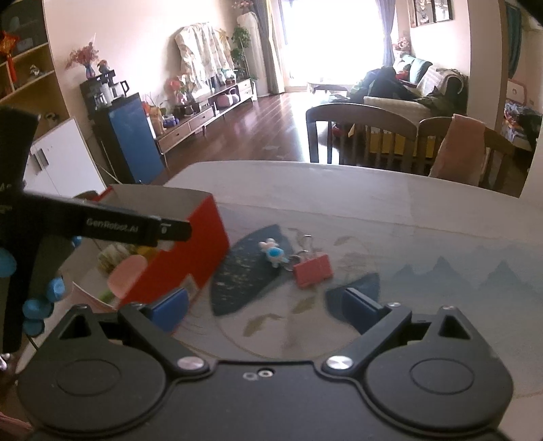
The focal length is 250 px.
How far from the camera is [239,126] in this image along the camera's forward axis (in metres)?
3.103

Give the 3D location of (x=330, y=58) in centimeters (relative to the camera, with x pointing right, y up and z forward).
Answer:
(109.8, 300.1, 351.8)

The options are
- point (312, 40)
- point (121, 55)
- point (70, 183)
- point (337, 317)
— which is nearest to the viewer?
point (337, 317)

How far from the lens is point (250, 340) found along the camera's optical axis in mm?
288

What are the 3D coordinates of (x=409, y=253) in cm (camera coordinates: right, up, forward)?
(21.6, -3.1, 34.1)

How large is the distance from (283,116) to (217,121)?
983mm

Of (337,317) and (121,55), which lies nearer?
(337,317)

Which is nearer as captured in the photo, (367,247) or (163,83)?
(367,247)

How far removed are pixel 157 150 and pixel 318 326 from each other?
2483 mm

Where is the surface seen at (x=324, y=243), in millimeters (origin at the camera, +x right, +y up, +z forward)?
(90, -16, 386)

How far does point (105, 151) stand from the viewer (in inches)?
76.11

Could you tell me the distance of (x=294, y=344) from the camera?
0.275 metres

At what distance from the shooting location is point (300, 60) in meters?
3.757

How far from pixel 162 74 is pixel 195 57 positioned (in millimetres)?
591

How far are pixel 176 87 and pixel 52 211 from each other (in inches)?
127.40

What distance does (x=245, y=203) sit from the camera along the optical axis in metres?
0.496

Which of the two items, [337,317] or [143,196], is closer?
[337,317]

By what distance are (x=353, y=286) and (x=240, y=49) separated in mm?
4461

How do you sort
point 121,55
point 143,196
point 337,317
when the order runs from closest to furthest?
1. point 337,317
2. point 143,196
3. point 121,55

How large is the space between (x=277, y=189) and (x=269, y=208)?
6.3cm

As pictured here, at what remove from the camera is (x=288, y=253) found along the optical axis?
1.252 ft

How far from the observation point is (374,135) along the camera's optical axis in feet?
5.282

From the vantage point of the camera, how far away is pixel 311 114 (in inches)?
35.46
